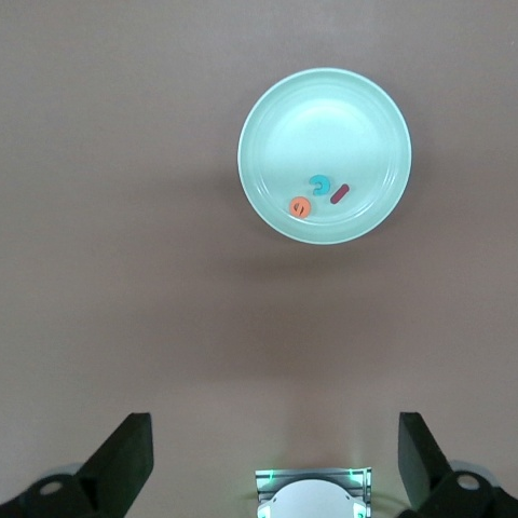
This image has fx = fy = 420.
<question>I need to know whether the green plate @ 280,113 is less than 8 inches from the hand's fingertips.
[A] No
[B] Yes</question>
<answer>A</answer>
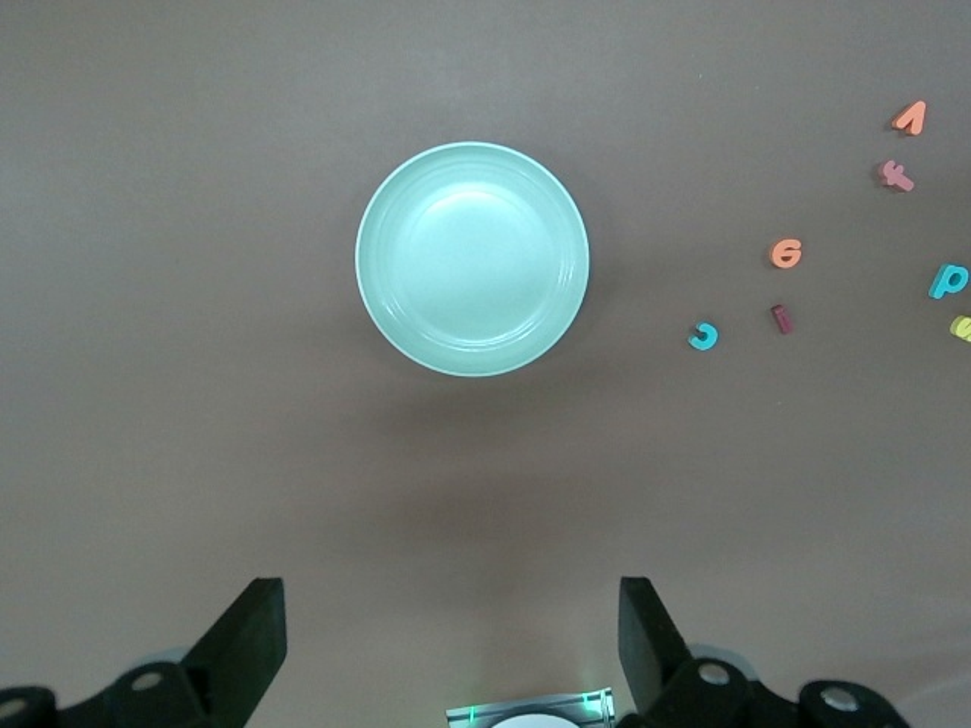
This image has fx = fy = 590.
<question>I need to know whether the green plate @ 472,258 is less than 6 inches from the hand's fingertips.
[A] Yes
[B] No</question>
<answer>B</answer>
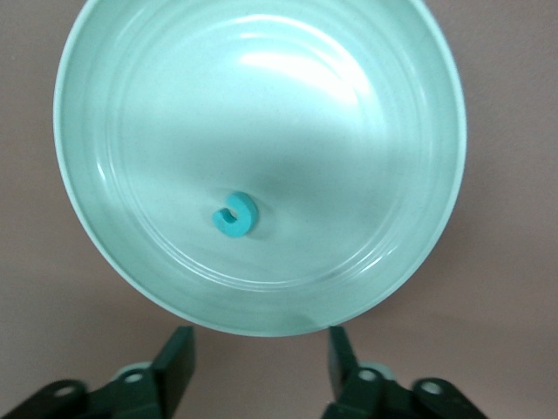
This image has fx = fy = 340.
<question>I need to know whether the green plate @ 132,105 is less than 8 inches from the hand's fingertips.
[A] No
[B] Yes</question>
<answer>B</answer>
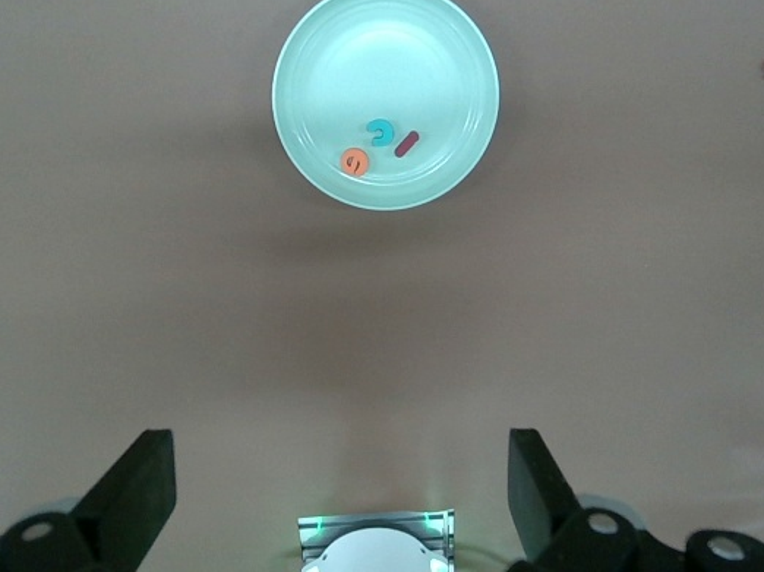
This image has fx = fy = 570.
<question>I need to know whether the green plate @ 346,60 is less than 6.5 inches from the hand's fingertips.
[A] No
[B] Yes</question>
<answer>A</answer>
